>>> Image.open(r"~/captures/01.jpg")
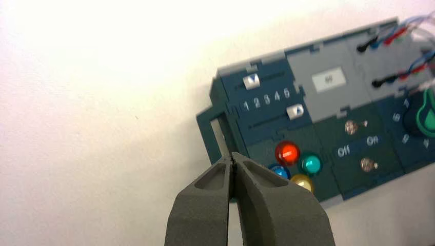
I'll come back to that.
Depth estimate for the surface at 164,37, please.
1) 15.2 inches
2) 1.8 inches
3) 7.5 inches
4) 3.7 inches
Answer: 1
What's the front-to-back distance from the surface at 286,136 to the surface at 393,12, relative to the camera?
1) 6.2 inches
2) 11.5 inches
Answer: 1
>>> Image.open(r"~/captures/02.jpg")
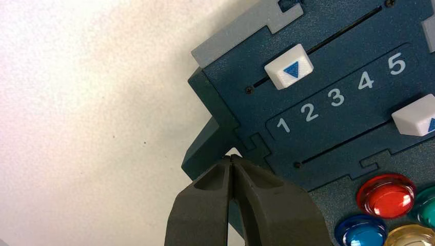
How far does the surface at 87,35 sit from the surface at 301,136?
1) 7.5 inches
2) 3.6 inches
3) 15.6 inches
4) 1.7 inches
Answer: 1
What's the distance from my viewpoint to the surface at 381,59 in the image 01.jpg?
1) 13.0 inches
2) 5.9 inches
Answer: 1
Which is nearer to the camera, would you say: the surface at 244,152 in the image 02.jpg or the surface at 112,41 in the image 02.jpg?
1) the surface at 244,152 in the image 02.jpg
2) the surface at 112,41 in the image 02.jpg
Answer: 1
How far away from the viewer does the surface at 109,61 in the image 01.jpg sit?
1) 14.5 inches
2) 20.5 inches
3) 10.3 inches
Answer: 1
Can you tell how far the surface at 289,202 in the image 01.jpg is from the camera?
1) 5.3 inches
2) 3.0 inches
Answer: 2
